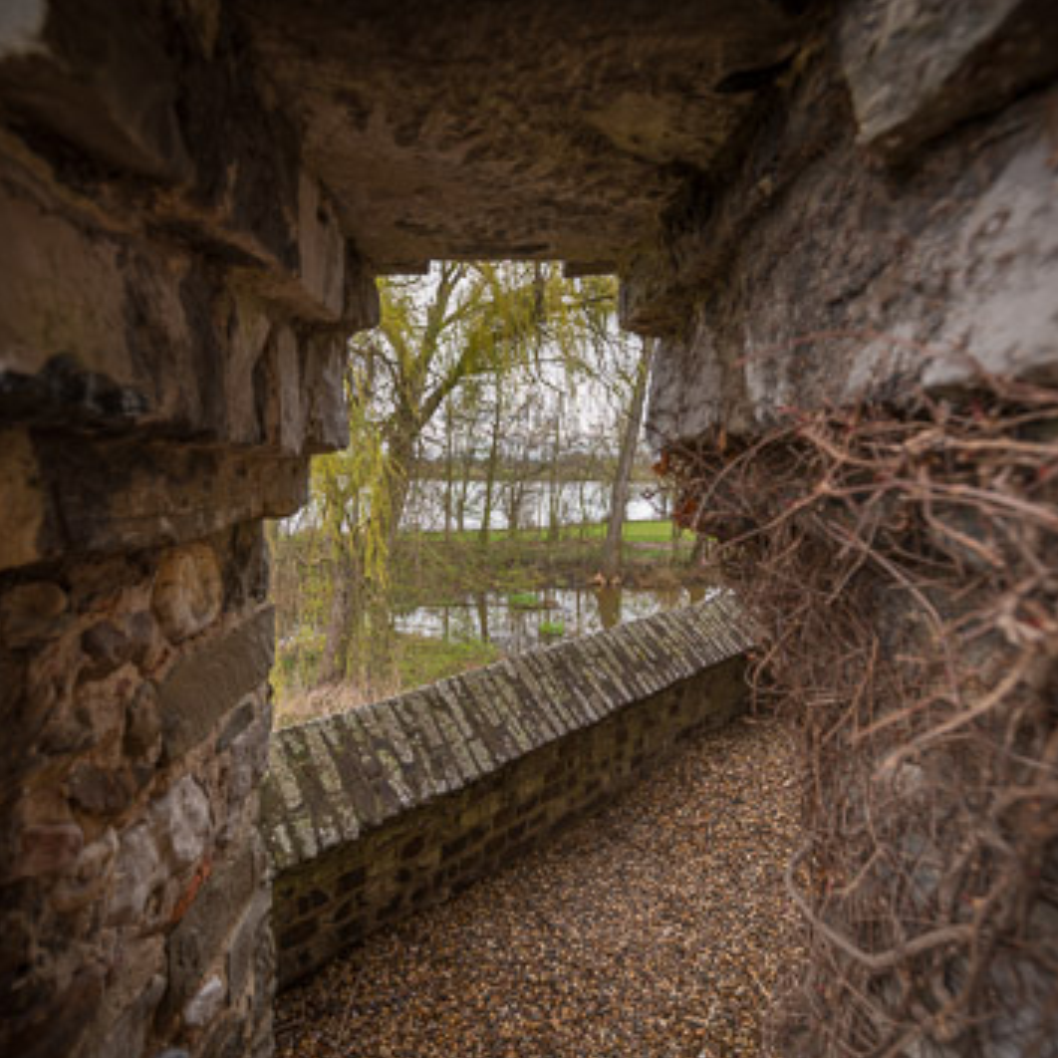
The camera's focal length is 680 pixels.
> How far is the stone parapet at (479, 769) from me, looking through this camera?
The depth of the stone parapet at (479, 769) is 3339 millimetres.
